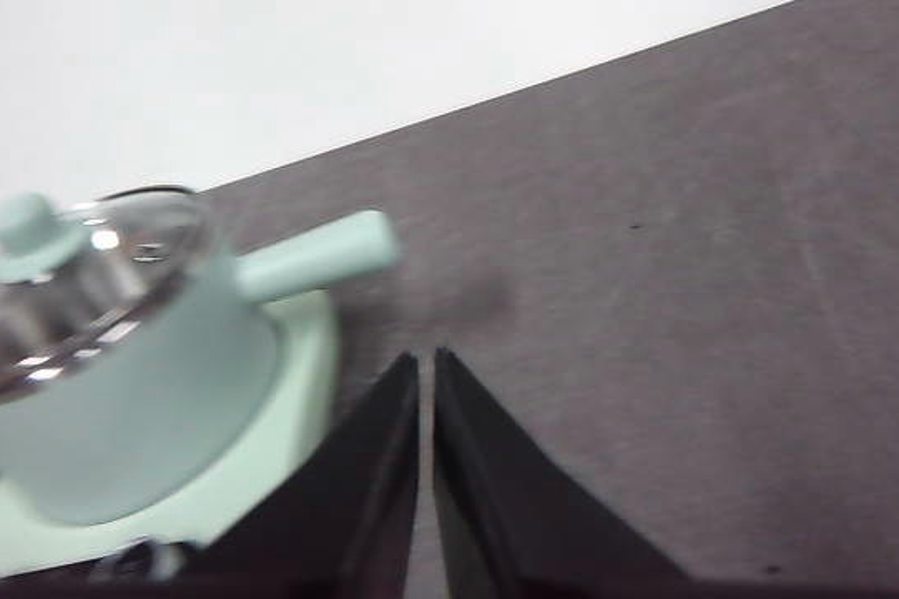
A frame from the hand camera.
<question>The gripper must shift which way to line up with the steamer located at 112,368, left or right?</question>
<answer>left</answer>
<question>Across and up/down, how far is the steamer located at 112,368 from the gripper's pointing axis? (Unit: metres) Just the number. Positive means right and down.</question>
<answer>-0.133, 0.112</answer>
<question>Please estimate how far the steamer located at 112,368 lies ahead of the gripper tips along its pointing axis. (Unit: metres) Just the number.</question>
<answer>0.169</answer>
